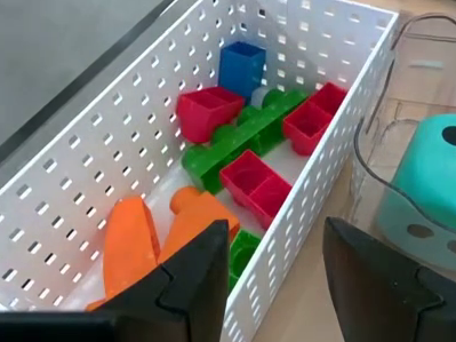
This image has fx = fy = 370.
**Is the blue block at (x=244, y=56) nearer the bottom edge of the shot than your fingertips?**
No.

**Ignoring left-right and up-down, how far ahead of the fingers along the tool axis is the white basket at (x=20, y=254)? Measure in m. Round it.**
Close to 0.09 metres.

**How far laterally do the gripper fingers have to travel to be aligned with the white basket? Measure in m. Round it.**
Roughly 0.15 metres left.

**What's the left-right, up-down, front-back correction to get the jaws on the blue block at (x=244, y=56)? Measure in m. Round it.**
Move the gripper 0.01 metres left, 0.04 metres up and 0.25 metres forward.

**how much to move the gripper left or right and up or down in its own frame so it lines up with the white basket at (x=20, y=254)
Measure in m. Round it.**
The sideways and vertical offset from the gripper's axis to the white basket at (x=20, y=254) is 0.15 metres left and 0.07 metres down.

